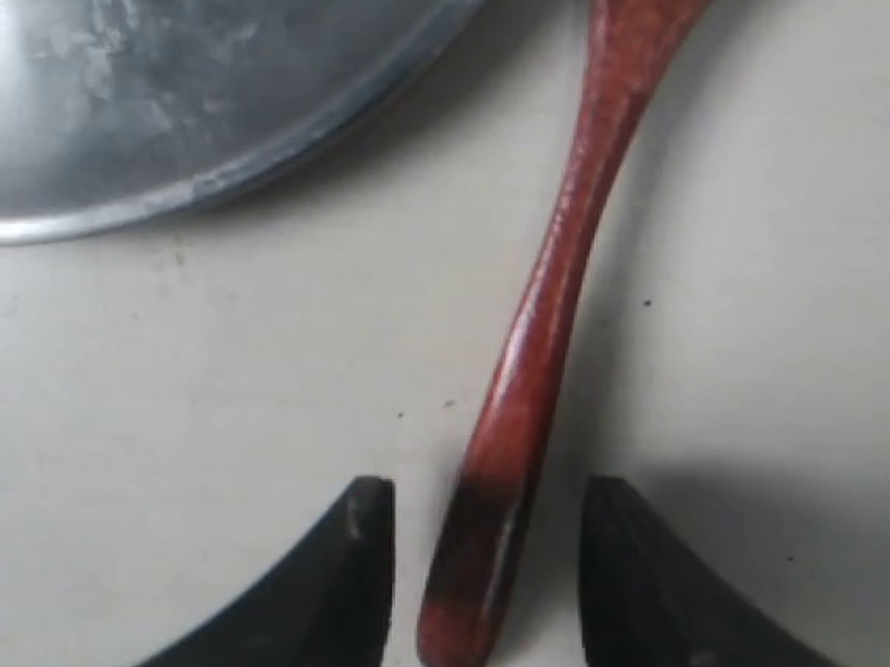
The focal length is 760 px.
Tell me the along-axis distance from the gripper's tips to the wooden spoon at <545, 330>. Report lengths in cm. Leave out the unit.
0.9

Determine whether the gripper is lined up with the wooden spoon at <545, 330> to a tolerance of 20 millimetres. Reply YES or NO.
NO

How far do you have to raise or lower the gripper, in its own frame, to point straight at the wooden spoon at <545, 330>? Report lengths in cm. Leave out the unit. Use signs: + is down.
-3.0

